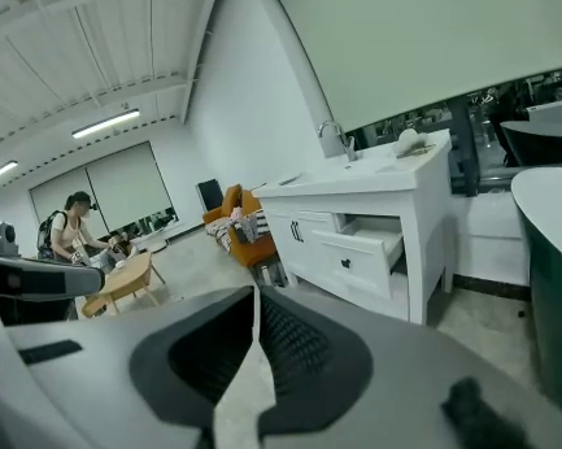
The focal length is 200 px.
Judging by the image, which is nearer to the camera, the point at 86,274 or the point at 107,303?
the point at 86,274

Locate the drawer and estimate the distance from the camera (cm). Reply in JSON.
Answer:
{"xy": [364, 251], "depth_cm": 58.6}

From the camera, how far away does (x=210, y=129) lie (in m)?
3.028

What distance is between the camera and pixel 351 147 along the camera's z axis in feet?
3.250

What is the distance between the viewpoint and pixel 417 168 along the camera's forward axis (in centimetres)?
45.2

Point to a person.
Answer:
(78,225)

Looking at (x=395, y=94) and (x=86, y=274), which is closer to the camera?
(x=86, y=274)

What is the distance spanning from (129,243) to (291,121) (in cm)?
445.2

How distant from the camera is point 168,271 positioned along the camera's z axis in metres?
2.689

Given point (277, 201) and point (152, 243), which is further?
point (152, 243)

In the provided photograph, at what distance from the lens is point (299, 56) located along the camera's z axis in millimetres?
1139

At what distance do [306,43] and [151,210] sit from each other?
489.3 cm

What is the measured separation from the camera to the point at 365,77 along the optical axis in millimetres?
954

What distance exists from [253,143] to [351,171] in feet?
4.821

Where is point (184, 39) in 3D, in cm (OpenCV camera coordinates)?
(-126.5, -250.2, 174.6)

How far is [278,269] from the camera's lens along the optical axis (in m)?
1.563

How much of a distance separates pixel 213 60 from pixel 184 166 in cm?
307.6

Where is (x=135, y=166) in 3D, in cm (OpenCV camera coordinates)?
(-364.4, -136.3, 396.4)

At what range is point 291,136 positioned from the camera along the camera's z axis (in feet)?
4.912
